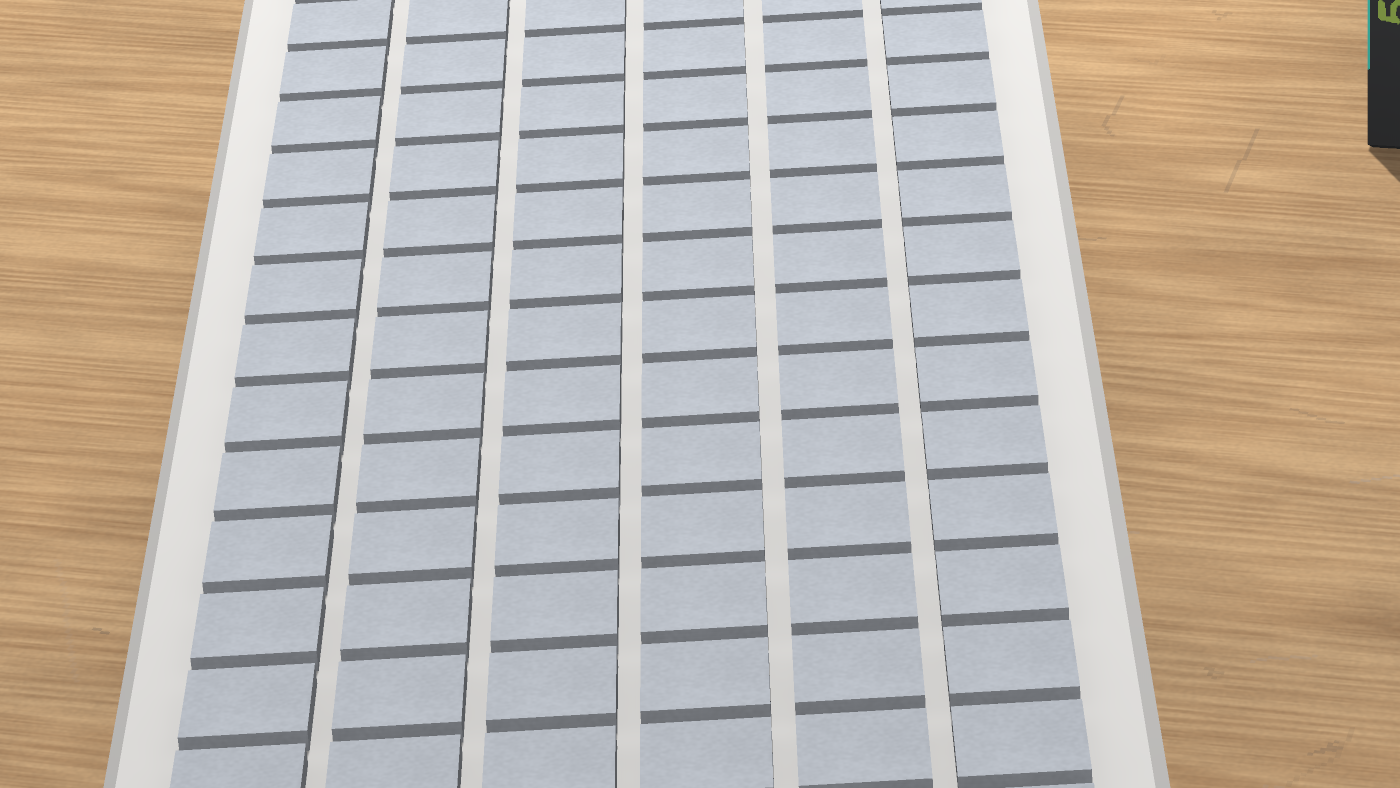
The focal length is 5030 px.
Which is at less depth: the spot at pixel 751,84 or the spot at pixel 425,488?
(1) the spot at pixel 751,84
(2) the spot at pixel 425,488
2
Work out how far the spot at pixel 692,358 is from the camera's viewpoint.
(1) 702 millimetres
(2) 174 millimetres
(3) 350 millimetres
(4) 1407 millimetres
1
What depth does the camera see the spot at pixel 215,784 at?
(1) 2315 millimetres
(2) 608 millimetres
(3) 1187 millimetres
2
what depth is the spot at pixel 501,82 at
(1) 786 millimetres
(2) 1134 millimetres
(3) 1637 millimetres
(4) 544 millimetres
1
